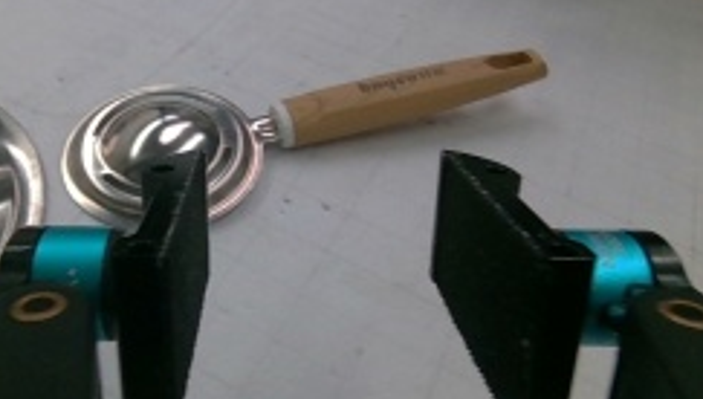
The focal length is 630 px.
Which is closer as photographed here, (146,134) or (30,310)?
(30,310)

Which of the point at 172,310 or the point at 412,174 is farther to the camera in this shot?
the point at 412,174

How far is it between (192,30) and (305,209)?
11.9 cm

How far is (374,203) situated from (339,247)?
0.03m

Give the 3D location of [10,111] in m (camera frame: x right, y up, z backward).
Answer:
(-0.135, 0.035, -0.230)

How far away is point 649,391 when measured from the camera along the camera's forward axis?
69 millimetres

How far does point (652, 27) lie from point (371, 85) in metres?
0.22

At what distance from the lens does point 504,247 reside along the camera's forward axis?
8.8cm

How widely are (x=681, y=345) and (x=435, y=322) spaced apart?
0.472 ft

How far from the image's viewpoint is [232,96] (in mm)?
264

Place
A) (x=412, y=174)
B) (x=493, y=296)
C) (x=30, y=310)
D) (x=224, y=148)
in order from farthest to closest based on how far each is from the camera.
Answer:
(x=412, y=174), (x=224, y=148), (x=493, y=296), (x=30, y=310)

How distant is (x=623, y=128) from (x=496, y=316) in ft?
0.80

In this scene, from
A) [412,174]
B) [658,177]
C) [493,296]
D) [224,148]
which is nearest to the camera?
[493,296]

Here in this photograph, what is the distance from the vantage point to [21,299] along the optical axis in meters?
0.07

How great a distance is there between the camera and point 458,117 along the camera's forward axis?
0.29 metres

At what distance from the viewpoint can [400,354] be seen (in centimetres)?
19.9

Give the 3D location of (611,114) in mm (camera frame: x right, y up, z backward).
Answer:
(121, 41, -313)

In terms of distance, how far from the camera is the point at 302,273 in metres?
0.21

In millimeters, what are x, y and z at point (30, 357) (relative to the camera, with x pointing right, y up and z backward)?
(-31, -15, -58)

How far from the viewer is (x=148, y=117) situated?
0.798ft

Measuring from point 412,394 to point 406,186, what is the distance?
86 mm

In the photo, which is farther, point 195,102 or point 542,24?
point 542,24

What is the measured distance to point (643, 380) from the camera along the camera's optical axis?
2.77 inches
